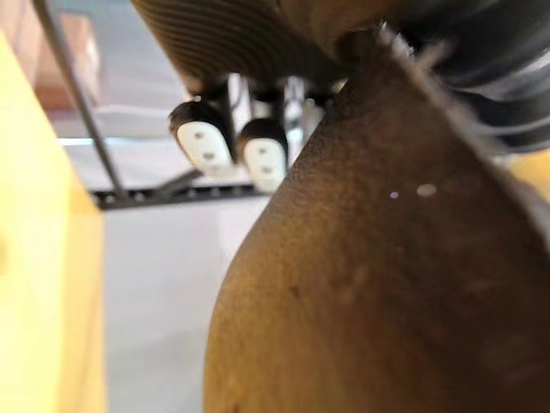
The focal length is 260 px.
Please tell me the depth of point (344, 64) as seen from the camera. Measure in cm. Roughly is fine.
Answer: 7 cm
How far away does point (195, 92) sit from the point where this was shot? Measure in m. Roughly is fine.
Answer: 0.09 m
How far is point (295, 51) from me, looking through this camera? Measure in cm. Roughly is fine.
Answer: 7 cm
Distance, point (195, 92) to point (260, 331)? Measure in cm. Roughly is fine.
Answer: 8 cm
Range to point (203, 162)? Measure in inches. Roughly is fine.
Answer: 5 in
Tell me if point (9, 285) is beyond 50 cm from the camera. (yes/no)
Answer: no
